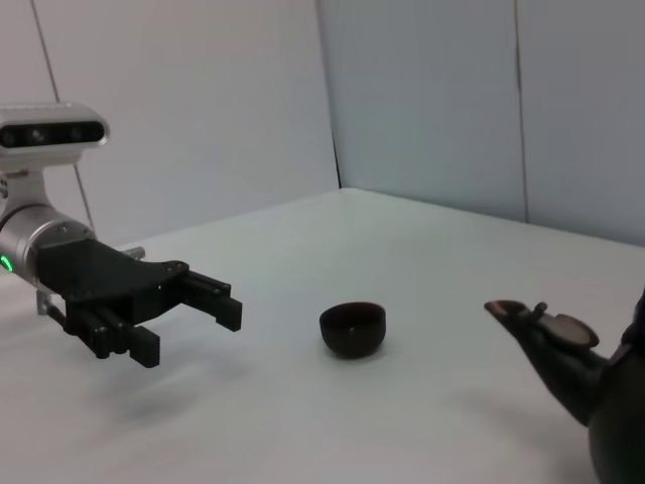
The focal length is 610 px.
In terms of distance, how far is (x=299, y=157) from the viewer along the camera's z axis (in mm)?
975

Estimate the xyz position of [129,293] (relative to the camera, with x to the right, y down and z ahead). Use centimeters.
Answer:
(-12.9, 3.3, 39.5)

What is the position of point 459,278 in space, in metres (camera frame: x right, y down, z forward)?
(0.123, 0.034, 0.579)

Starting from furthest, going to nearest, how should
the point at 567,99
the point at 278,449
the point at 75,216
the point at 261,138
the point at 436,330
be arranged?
the point at 261,138, the point at 75,216, the point at 567,99, the point at 436,330, the point at 278,449

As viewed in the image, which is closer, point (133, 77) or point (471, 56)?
point (471, 56)

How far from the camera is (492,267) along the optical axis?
0.60 m

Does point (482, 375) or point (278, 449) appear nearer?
point (278, 449)

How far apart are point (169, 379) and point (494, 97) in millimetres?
481

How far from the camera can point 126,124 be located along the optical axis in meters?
0.82

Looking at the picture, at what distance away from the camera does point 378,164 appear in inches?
36.60

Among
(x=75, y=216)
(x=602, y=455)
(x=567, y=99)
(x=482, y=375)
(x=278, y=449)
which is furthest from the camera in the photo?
(x=75, y=216)

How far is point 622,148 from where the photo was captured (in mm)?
597

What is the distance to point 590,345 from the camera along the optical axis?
0.852 ft

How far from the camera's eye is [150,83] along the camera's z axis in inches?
32.40

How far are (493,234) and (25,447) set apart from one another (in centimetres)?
50.3

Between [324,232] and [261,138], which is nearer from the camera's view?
[324,232]

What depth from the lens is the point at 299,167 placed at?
979mm

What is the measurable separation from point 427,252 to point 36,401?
1.311 ft

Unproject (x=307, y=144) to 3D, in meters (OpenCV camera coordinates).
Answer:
(-0.034, -0.159, 0.978)

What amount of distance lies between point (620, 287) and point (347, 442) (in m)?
0.29

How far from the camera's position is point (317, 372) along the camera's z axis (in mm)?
441

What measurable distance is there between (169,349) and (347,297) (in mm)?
164

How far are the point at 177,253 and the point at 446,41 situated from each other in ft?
1.40
